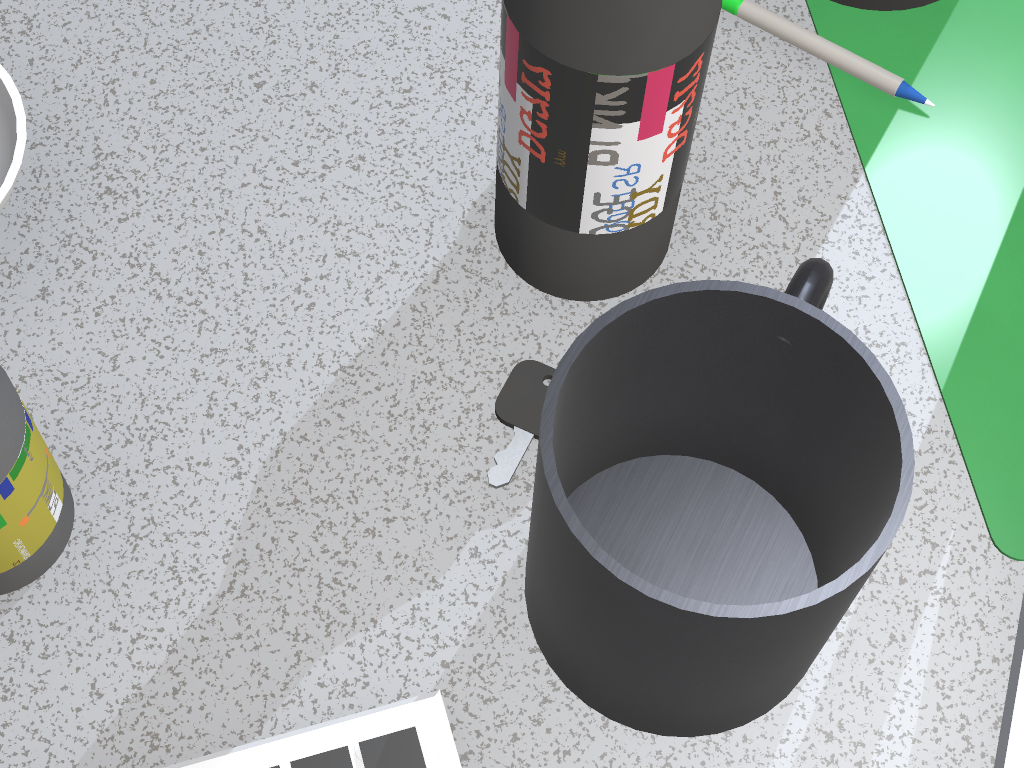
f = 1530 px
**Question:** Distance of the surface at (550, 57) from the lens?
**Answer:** 15.9 inches

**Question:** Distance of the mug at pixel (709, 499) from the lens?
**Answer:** 18.4 inches

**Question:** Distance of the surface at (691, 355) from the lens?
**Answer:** 16.5 inches

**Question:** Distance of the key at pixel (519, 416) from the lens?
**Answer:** 18.9 inches

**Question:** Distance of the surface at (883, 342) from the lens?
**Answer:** 19.7 inches

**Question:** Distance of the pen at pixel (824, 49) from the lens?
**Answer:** 21.6 inches

